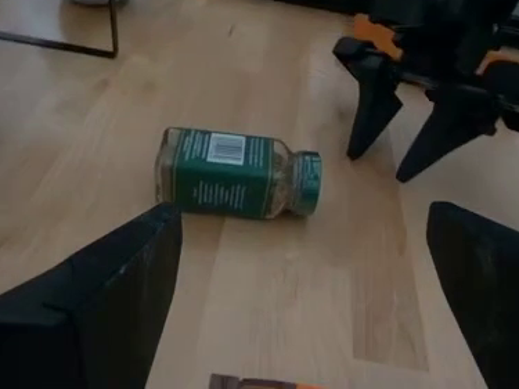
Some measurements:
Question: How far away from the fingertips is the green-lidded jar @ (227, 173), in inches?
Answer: Around 6.9 in, I'd say.

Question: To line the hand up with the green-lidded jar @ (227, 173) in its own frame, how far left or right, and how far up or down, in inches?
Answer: Move the gripper 1.4 in to the left and 2.3 in down.

